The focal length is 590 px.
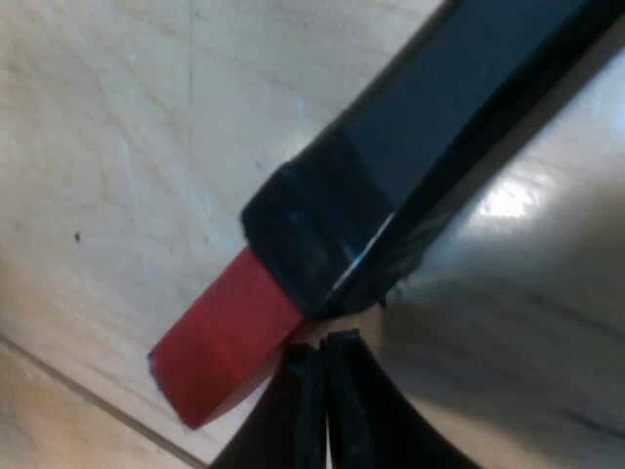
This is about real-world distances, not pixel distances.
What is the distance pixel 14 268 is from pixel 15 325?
0.079 ft

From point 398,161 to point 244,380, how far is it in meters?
0.055

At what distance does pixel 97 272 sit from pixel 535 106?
0.141m

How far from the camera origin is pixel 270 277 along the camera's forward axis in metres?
0.110

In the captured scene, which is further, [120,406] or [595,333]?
[120,406]

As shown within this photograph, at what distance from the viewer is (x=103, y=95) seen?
0.544 ft

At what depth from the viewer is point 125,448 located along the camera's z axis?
0.202 meters

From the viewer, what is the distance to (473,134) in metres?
0.091

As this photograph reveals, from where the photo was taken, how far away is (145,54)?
0.503 ft

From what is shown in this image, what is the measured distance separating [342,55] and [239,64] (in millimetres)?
28

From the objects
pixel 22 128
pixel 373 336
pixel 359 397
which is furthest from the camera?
pixel 22 128

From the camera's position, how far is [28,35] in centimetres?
17.8

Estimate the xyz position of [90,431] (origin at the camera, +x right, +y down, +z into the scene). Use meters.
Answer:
(-0.081, 0.065, 0.211)

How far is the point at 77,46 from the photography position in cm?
16.7

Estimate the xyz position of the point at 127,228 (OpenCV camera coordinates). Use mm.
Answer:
(-56, -5, 174)

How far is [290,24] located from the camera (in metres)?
0.128

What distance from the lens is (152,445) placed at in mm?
192

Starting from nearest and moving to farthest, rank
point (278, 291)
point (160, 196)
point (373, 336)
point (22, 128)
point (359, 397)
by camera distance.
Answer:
point (359, 397) < point (278, 291) < point (373, 336) < point (160, 196) < point (22, 128)

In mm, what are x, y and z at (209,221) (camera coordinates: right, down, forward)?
(-29, -6, 155)

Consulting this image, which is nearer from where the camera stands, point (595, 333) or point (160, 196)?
point (595, 333)

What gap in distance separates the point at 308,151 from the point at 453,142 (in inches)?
0.97

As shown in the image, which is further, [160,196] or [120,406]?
[120,406]
